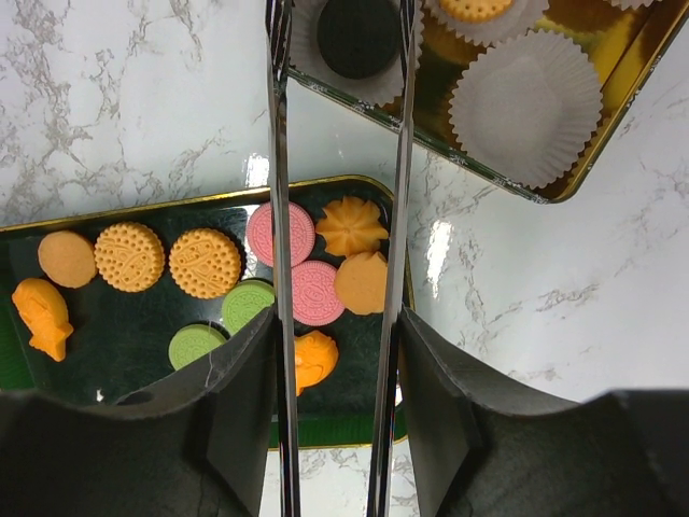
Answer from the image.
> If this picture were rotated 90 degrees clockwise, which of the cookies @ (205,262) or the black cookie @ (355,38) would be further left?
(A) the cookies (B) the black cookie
A
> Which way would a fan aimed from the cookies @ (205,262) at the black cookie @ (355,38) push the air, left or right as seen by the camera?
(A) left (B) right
B
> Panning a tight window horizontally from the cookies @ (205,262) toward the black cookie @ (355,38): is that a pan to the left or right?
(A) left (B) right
B
